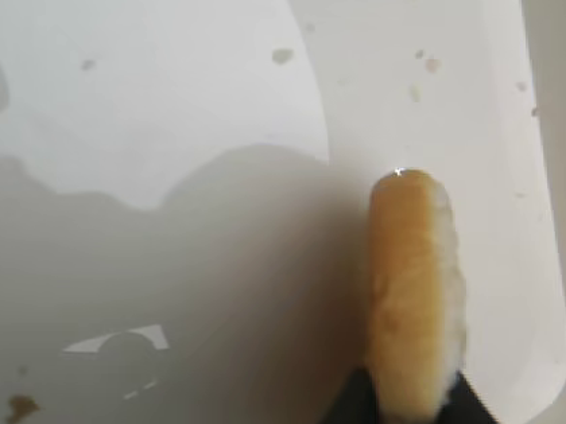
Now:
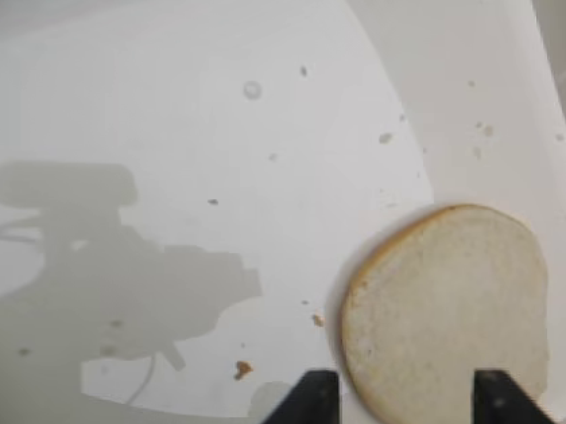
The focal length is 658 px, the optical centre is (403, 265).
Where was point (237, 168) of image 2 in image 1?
[19, 78]
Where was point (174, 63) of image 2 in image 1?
out of view
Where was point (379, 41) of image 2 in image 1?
out of view
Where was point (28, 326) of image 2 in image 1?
out of view
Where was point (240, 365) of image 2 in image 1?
[17, 402]
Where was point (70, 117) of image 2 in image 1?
out of view
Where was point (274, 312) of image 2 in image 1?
[81, 320]
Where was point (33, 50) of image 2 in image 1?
out of view
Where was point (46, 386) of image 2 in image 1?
out of view
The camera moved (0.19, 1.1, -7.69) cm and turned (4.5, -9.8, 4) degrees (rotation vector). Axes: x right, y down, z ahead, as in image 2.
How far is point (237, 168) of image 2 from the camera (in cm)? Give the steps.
Same point in image 1: (19, 78)
Lens distortion: small
Without the rotation = (19, 78) rotated by (-4.5, 9.8, -4) degrees = (153, 166)
Disparity in x = 153 - 237 = -84 px
Pixels from centre = 153 - 403 = -250 px
Depth = (focal length * move right - pixels from centre * move ahead) / disparity = (658 * 0.19 - (-250) * (-7.69)) / (-84) = (125.02 - 1922.5) / (-84) = -1797.48 / (-84) = 21.4 cm
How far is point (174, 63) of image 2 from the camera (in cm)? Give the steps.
Same point in image 1: out of view, so can't triangulate
Depth by eye ≈ 20.5 cm
